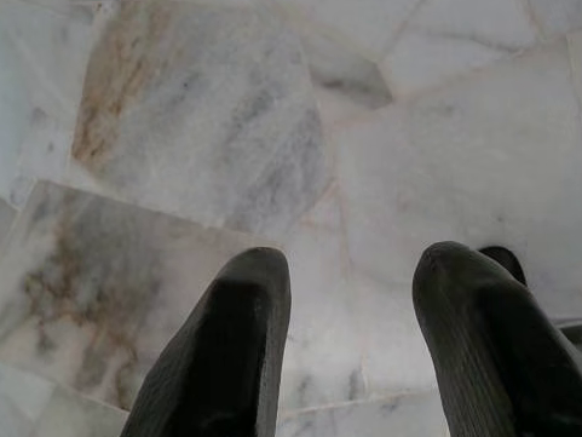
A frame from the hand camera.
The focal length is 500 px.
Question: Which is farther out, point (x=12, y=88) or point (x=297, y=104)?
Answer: point (x=12, y=88)

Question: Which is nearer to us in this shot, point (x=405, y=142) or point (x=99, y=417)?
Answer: point (x=405, y=142)

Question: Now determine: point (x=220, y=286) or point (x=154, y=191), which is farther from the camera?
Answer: point (x=154, y=191)

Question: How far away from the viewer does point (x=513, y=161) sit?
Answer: 62.9 cm

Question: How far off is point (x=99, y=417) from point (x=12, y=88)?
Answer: 58.6 cm

